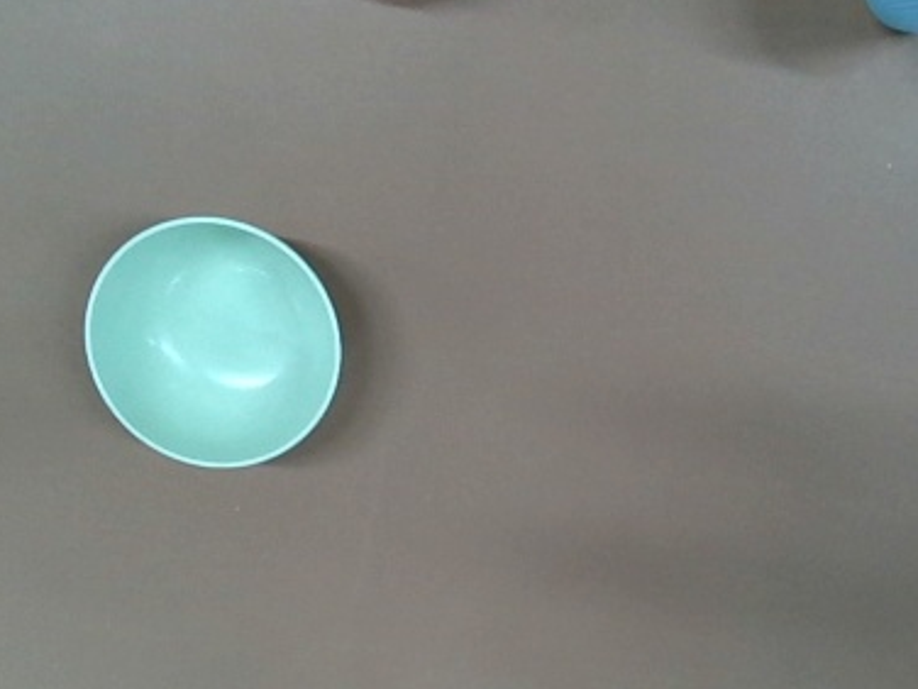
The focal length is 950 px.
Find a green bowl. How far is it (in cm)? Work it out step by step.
Position in the image: (213, 331)
Edge pixels: (86, 343), (340, 343)
Size in the image = 340 - 86 = 254 px
Real size ≈ 13.4 cm
Depth = focal length · real size / size in the image = 950 · 13.4 / 254 = 50.1 cm
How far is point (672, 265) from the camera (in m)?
0.530
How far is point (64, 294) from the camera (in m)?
0.542
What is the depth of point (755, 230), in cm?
52.3
